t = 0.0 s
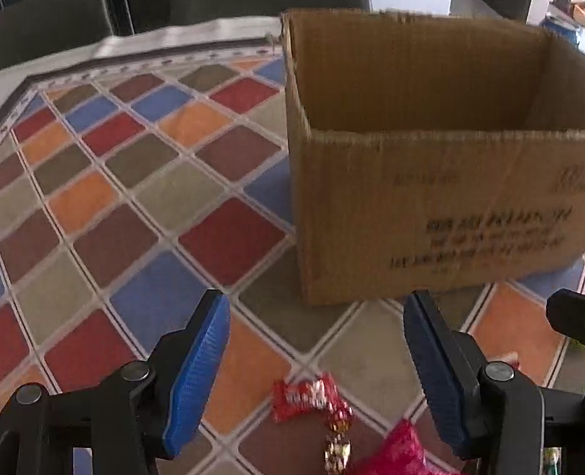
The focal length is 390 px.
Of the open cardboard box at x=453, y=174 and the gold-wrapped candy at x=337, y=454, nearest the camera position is the open cardboard box.
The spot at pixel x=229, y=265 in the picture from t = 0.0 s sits 29.7 centimetres from the camera.
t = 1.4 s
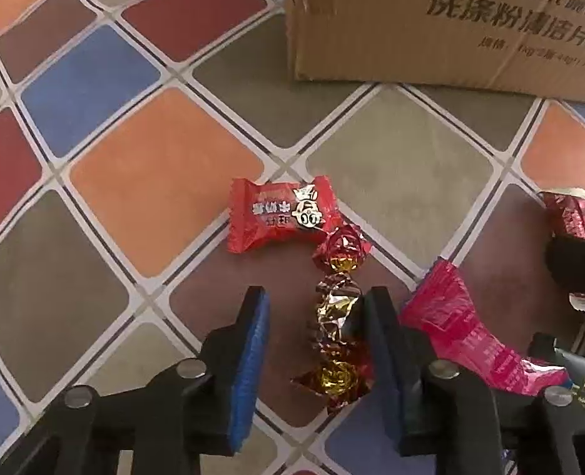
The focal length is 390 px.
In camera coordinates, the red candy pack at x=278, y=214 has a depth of 13.3 centimetres.
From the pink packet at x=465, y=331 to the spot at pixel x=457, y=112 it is 11.3 centimetres.
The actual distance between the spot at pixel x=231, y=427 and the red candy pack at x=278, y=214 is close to 7.8 centimetres.
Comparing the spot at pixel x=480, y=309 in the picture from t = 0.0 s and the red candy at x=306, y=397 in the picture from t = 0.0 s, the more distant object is the spot at pixel x=480, y=309 in the picture from t = 0.0 s.
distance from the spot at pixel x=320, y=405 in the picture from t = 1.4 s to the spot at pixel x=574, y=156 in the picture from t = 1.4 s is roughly 17.9 centimetres
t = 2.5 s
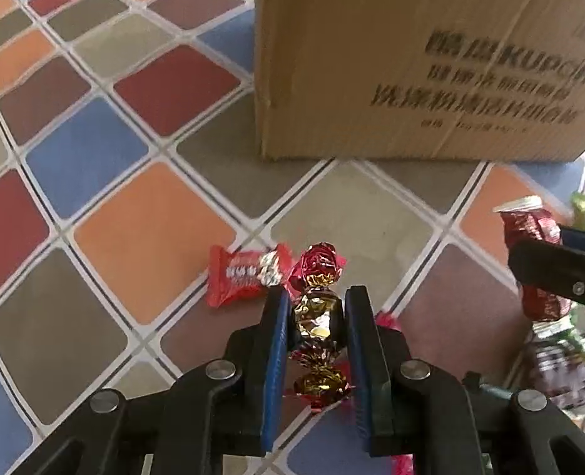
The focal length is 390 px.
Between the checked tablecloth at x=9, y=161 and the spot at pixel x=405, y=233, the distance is 25.1 centimetres.
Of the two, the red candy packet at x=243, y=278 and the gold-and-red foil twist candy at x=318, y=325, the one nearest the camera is the gold-and-red foil twist candy.
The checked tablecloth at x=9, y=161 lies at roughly 19.9 centimetres from the camera.
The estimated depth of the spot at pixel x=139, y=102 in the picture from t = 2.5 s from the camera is 22.5 centimetres.
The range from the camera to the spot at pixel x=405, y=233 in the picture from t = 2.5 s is 19.8 centimetres.
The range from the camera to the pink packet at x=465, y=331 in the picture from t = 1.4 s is 10.6 centimetres.
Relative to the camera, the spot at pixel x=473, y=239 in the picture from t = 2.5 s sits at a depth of 19.9 centimetres.
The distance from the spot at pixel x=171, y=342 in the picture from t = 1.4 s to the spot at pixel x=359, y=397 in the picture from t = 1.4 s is 6.8 centimetres.
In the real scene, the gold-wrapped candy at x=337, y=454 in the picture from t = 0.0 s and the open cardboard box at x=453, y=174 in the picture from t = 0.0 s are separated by 16.3 centimetres, point to point.
